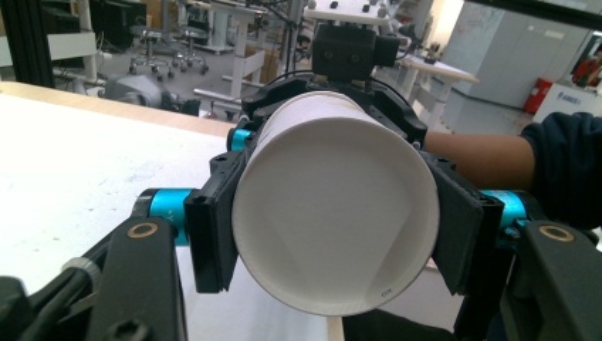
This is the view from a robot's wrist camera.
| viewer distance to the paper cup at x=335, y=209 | 8.3 centimetres |
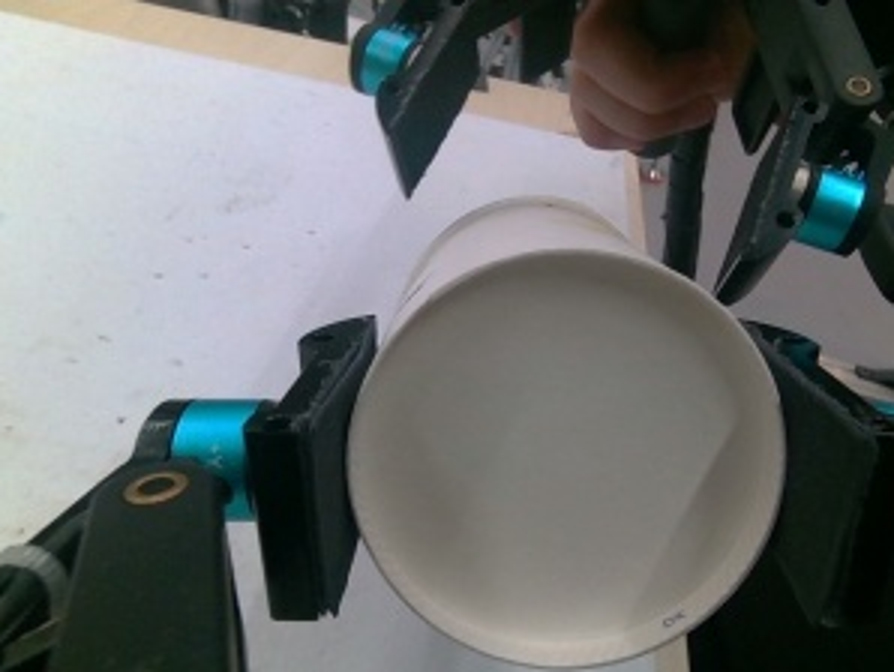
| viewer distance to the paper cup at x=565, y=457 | 8.2 centimetres |
